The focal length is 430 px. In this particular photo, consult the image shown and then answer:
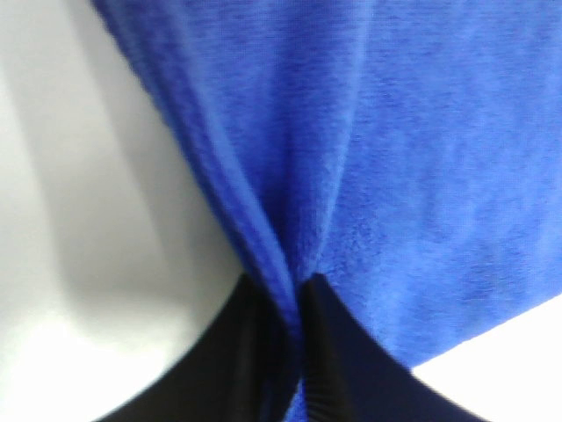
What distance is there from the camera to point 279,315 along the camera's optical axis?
0.343ft

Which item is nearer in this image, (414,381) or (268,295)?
(414,381)

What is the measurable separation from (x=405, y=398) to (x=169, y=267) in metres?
0.064

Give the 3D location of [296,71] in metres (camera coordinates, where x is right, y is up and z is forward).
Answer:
(0.004, 0.030, 0.108)

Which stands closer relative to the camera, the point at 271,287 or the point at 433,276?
the point at 271,287

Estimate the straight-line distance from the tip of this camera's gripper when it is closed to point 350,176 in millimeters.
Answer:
42

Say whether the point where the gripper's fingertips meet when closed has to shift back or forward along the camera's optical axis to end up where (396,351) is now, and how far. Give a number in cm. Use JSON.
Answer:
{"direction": "forward", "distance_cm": 3.1}

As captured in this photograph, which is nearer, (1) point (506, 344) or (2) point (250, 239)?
(2) point (250, 239)

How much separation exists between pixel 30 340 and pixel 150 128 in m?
0.054

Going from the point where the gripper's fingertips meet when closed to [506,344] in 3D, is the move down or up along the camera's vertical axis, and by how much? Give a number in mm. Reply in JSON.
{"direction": "down", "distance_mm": 35}

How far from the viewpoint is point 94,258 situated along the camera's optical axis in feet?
0.321

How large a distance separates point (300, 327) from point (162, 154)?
5.3cm

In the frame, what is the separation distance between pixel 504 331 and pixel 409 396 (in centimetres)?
14.8

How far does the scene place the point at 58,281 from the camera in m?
0.096

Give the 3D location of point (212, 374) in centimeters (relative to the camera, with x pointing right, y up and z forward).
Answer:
(-1.1, -3.0, 7.2)

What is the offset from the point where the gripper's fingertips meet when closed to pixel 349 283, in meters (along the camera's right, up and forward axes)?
(0.021, 0.004, 0.011)

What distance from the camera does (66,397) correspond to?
0.105 m

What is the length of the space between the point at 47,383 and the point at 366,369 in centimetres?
7.6

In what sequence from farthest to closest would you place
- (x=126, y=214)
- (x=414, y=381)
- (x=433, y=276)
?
(x=433, y=276) > (x=126, y=214) > (x=414, y=381)

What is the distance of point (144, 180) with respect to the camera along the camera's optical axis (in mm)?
98

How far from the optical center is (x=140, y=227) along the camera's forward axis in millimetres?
101

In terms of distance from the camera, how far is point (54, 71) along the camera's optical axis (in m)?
0.084

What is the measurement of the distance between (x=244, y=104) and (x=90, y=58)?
0.036 metres

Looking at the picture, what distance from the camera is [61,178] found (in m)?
0.090

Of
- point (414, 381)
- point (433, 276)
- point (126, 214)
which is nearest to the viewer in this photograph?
point (414, 381)

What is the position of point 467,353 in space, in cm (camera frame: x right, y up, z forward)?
(7.7, -6.7, 18.0)

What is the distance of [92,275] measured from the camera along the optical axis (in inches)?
3.90
